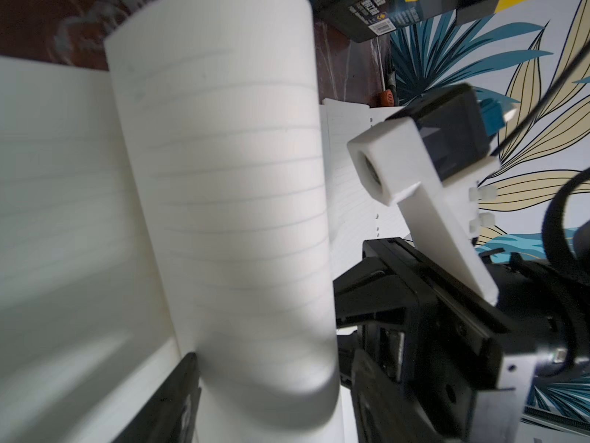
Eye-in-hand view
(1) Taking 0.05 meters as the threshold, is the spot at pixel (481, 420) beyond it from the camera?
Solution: yes
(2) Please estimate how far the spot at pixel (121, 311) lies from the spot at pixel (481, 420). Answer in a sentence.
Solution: From the spot at pixel (121, 311) to the spot at pixel (481, 420) it is 0.151 meters.
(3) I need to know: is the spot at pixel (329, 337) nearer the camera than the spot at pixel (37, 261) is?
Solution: no
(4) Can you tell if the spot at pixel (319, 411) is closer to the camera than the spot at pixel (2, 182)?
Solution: no
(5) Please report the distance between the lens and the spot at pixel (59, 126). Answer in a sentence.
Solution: Relative to the camera, the spot at pixel (59, 126) sits at a depth of 0.072 meters.
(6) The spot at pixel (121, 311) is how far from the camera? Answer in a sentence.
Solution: The spot at pixel (121, 311) is at a depth of 0.089 meters.
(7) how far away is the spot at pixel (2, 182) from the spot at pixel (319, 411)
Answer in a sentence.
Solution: The 3D distance between the spot at pixel (319, 411) and the spot at pixel (2, 182) comes to 0.124 meters.
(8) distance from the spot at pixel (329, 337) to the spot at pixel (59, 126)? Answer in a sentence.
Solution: The distance from the spot at pixel (329, 337) to the spot at pixel (59, 126) is 0.115 meters.
